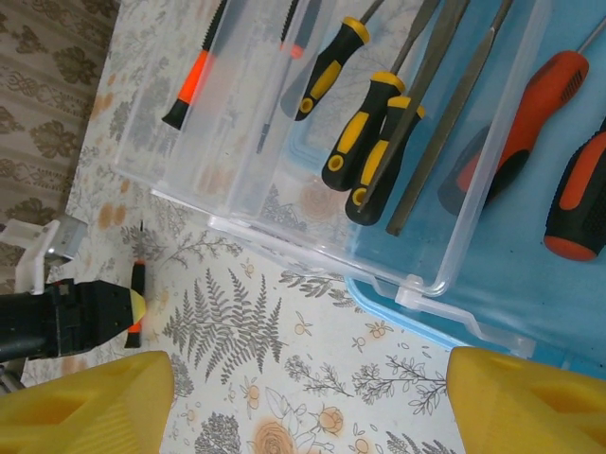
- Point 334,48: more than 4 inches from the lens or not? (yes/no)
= Yes
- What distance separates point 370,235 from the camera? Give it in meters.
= 0.184
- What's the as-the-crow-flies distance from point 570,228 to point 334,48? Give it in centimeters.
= 14.6
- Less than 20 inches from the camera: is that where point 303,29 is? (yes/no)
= Yes
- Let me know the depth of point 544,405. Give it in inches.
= 2.5
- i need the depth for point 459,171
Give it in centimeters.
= 20.4
